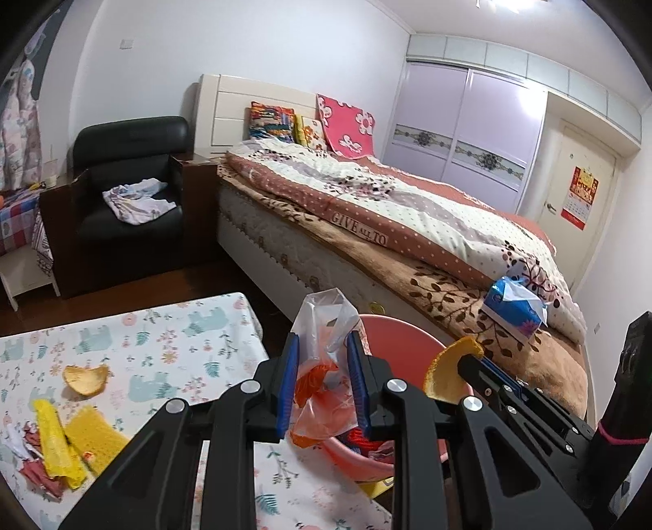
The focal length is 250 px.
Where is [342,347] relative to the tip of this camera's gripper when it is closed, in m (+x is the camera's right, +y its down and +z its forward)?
(0.009, -0.001, -0.014)

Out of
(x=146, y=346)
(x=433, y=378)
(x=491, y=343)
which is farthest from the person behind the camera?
(x=491, y=343)

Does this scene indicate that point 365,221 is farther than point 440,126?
No

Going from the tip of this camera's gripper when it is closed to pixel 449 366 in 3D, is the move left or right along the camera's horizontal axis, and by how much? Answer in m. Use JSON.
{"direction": "right", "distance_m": 0.095}

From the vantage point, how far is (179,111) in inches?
48.59

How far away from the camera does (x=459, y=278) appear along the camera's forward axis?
0.542m

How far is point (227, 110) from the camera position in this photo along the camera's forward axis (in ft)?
4.455

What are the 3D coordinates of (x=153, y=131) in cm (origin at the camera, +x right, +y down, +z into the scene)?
(-105.2, -89.3, 108.4)

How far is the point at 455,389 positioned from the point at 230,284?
3.816 feet

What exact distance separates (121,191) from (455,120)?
9.965 feet

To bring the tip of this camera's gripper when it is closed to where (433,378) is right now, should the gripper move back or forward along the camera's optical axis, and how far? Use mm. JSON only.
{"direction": "forward", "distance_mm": 31}

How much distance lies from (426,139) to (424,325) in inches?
108.90

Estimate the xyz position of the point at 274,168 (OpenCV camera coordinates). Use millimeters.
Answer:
(-208, -453, 963)

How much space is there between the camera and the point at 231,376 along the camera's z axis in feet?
0.855

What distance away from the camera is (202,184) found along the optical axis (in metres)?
1.024

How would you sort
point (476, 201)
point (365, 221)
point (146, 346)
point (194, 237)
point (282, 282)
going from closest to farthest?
point (146, 346), point (365, 221), point (282, 282), point (194, 237), point (476, 201)

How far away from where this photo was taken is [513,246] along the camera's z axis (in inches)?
21.42

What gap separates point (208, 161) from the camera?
1.025 m

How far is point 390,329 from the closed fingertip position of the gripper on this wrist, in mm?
246

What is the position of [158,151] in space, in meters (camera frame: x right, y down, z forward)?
(-1.017, -0.772, 1.147)

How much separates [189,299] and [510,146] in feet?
9.695

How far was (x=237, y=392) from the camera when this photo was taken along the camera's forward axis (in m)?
0.072

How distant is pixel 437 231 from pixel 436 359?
47.5cm

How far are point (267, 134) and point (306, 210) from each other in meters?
1.135

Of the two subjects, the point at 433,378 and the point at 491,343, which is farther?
the point at 491,343

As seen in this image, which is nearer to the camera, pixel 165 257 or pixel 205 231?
pixel 165 257

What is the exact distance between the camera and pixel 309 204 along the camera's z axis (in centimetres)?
77.0
